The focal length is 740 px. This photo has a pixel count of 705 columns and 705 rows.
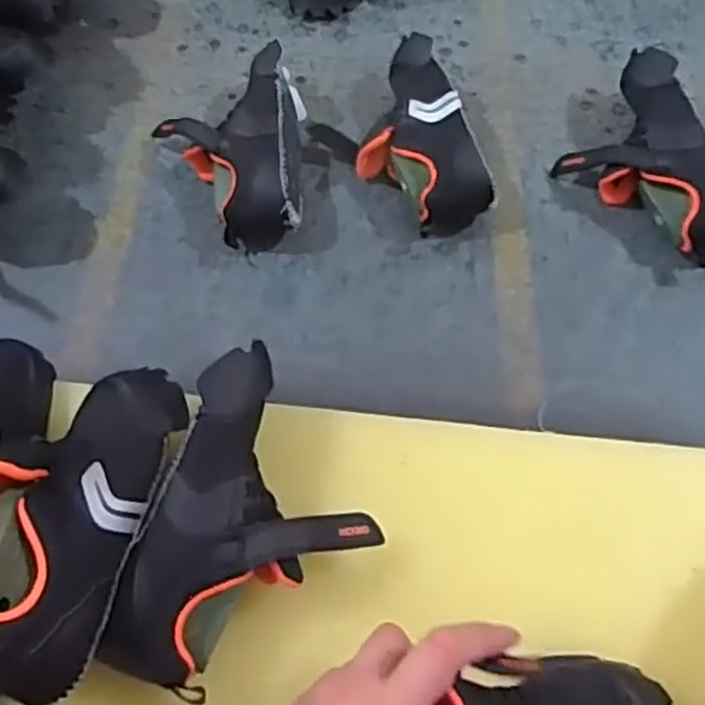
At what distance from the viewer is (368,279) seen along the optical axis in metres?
0.63

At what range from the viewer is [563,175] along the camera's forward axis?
0.69 meters

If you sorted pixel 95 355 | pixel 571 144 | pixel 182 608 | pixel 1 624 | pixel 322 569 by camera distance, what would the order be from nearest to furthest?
pixel 1 624
pixel 182 608
pixel 322 569
pixel 95 355
pixel 571 144

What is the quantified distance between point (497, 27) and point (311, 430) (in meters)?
0.51

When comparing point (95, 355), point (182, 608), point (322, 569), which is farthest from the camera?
point (95, 355)

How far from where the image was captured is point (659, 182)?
63.1 cm

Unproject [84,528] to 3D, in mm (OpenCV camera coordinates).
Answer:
(-141, 89, 396)

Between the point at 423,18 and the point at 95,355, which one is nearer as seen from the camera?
the point at 95,355

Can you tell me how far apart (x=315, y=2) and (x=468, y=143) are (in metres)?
0.29

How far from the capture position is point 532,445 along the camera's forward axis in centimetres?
54.1

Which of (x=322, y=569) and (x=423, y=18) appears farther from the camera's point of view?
(x=423, y=18)

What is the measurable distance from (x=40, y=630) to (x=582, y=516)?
0.34 m

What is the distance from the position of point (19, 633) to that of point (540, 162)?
1.856ft

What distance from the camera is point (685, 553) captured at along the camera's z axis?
0.51 metres

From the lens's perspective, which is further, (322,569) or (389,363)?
(389,363)

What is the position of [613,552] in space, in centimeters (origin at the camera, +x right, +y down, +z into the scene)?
(16.4, 12.2, 51.2)

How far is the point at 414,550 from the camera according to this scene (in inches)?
19.57

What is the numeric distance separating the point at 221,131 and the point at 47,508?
368 mm

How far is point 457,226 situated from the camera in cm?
64.3

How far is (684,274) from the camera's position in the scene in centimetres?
64.6

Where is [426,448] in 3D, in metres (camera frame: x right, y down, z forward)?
(0.048, 0.061, 0.524)

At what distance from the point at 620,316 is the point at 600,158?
0.14 m

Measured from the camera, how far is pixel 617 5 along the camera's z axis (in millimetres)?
797
